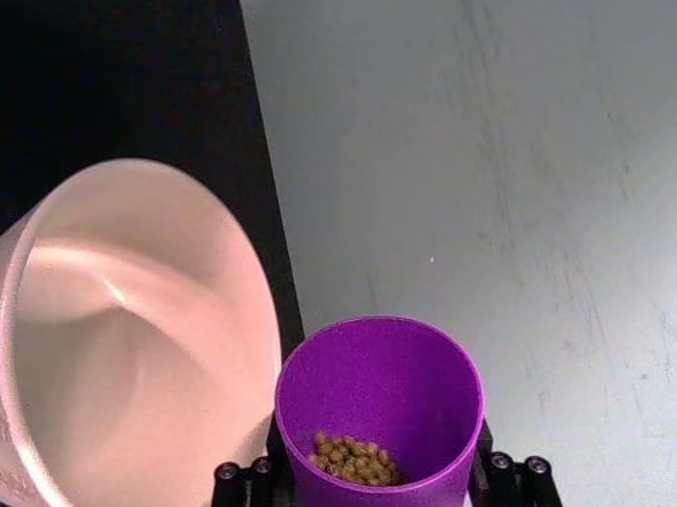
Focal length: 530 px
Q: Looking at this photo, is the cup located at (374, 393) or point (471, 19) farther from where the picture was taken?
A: point (471, 19)
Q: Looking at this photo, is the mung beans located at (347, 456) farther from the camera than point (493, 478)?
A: yes
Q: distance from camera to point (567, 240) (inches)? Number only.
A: 24.4
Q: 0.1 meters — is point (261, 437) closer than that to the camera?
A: no
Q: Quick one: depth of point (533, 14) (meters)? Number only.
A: 0.628
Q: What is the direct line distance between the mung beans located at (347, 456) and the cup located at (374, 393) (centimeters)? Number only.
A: 2.1
